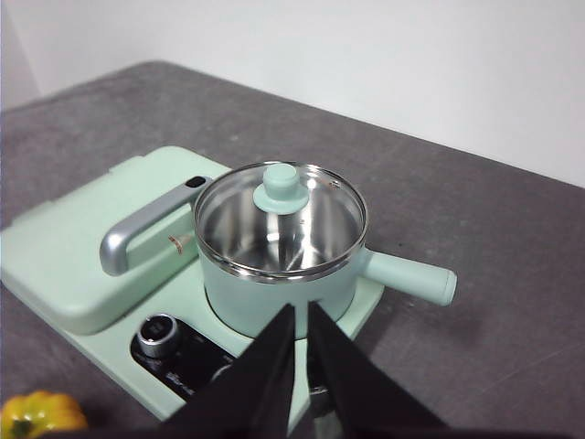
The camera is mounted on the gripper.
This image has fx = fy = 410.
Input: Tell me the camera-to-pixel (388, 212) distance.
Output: 60.7 centimetres
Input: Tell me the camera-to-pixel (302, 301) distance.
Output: 33.7 centimetres
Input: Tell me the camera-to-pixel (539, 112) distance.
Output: 64.8 centimetres
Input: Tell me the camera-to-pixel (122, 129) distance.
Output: 77.5 centimetres
